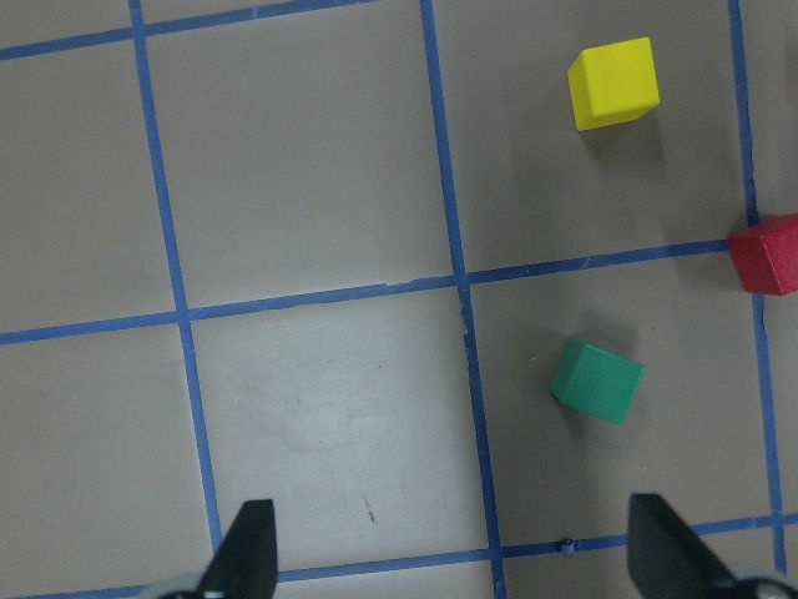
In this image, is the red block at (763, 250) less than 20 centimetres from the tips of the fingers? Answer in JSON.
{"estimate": false}
